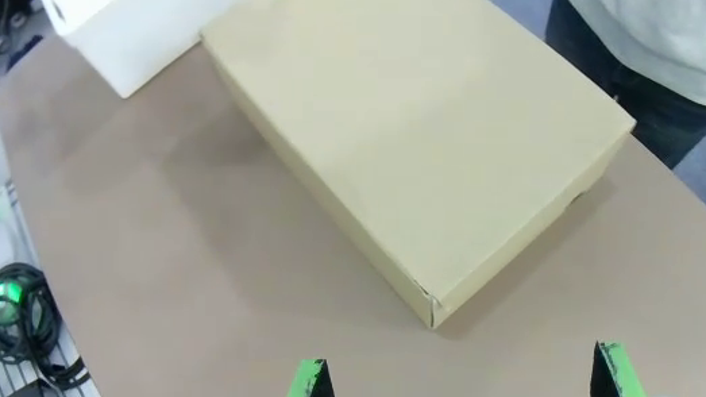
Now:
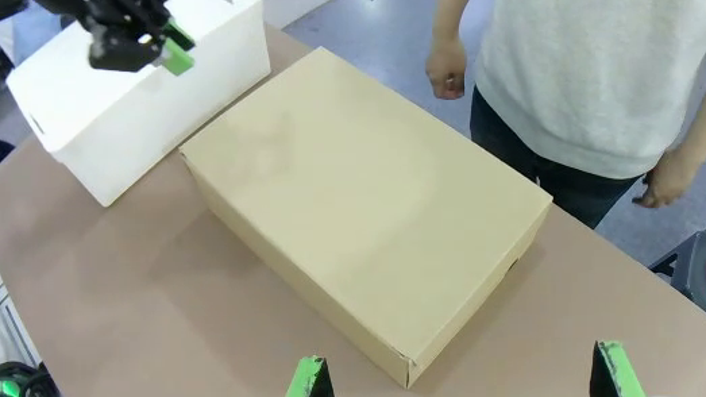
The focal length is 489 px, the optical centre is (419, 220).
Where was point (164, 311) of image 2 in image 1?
[171, 214]
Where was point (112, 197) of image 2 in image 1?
[132, 88]
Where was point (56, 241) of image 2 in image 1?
[69, 134]
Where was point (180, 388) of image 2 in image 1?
[178, 302]
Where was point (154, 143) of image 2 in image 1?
[182, 30]
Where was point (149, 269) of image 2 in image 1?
[161, 166]
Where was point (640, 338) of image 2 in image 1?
out of view
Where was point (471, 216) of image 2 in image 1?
[535, 131]
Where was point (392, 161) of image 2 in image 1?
[444, 56]
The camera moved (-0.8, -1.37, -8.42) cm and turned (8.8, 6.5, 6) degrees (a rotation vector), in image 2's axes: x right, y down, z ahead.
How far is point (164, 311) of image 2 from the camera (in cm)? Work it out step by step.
In image 1: (171, 214)
Lens distortion: too large to triangulate
Depth by eye ≈ 51.6 cm
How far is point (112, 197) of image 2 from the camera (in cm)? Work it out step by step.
In image 1: (132, 88)
Lens distortion: too large to triangulate
Depth by eye ≈ 57.9 cm
